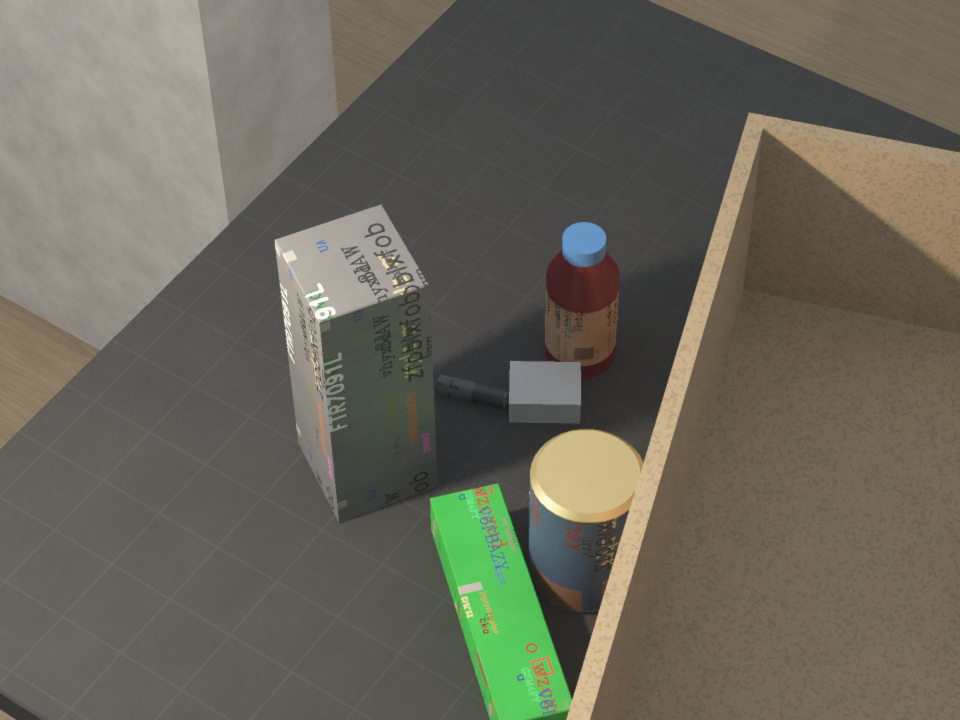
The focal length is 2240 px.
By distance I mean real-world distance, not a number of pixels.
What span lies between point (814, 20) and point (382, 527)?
1.831 m

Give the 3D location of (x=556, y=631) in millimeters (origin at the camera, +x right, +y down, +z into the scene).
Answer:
(50, 179, 1480)

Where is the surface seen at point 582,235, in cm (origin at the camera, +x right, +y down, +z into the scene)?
(7.0, -8.6, 154.0)

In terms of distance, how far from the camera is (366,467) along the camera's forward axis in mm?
1503

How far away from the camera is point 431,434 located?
1508 mm

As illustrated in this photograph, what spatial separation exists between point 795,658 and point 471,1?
2.231ft

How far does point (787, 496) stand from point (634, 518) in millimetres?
247

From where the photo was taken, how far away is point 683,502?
5.059 ft

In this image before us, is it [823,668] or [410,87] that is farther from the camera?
[410,87]

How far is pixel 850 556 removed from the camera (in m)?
1.512

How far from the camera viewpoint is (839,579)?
1.500m

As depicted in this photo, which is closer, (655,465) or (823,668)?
(655,465)

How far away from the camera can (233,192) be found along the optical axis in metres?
2.394

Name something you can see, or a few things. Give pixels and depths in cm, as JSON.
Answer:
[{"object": "can", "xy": [579, 514], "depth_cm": 140.6}, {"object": "block", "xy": [544, 392], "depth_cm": 158.1}]

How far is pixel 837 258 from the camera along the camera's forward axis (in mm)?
1613

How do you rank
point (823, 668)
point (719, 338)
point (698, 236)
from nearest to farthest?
point (823, 668)
point (719, 338)
point (698, 236)

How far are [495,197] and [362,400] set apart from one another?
334 mm

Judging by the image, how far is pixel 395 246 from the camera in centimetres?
141.3
